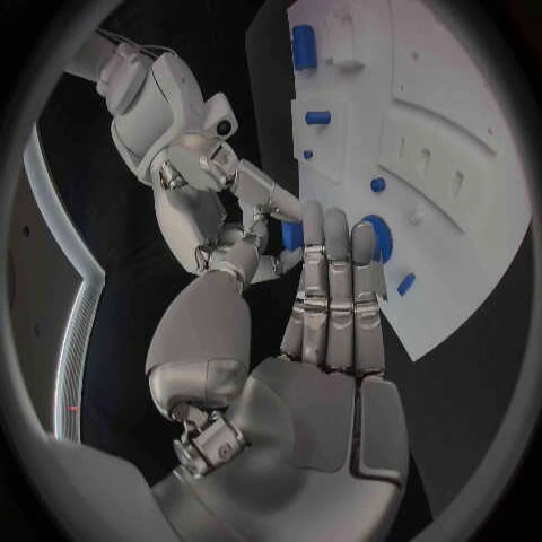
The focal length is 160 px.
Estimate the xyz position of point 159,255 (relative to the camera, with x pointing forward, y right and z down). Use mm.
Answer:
(1053, -930, -101)

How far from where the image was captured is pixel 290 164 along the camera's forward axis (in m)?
0.388

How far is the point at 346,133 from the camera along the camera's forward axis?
170mm

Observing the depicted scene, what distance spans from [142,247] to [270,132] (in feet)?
4.903

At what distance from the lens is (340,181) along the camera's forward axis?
8.66 inches

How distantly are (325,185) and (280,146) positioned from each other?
23.0 cm

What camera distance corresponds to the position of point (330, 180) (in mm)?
248

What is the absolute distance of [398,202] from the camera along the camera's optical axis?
0.140m

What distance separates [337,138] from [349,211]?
0.096 meters

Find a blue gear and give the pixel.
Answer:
(378, 237)

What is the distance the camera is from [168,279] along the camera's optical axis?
89.6cm

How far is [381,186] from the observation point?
0.148 m

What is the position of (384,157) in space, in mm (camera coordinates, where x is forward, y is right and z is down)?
(131, 126, -104)

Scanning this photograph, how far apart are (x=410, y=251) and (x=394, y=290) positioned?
2.32 inches

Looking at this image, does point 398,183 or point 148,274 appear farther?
point 148,274

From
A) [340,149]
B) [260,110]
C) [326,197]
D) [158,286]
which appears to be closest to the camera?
[340,149]

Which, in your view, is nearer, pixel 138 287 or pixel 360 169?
pixel 360 169

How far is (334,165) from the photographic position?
0.690ft
